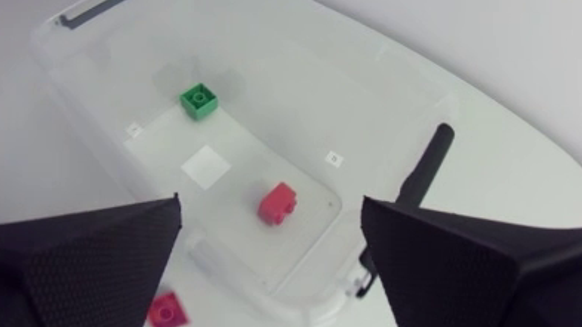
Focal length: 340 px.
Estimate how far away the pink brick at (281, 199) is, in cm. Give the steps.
Physical size ≈ 4.5 cm
Edges: (262, 222), (292, 187)
Apparent size = √((292 - 262)² + (222 - 187)²) = 46 px
Distance = focal length × physical size / apparent size = 340 × 4.5 / 46 = 33.3 cm
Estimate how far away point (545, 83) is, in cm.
40.9
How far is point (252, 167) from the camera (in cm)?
35.9
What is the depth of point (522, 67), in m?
0.42
